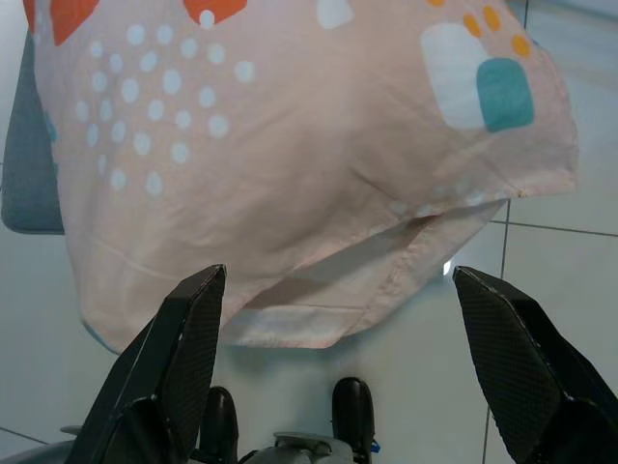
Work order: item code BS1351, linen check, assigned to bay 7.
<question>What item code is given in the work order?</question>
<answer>BS1351</answer>
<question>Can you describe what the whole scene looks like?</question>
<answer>A pale pink cloth printed with white dots and orange, white and teal shapes hangs or lies loosely over a light tiled floor. Two dark gripper fingers reach in from the lower left and right, and a pair of black shoe tips shows at the bottom. Part of a grey-blue surface is visible at the left edge.</answer>
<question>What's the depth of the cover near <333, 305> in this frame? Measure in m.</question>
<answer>About 0.404 meters.</answer>
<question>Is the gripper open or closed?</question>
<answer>The gripper is open, with its two dark fingers spread well apart.</answer>
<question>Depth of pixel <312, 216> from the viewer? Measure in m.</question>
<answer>About 0.289 meters.</answer>
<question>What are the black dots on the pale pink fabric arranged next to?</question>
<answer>The dots on the fabric are white, not black, and they sit below the orange-red shapes near the top edge of the photo.</answer>
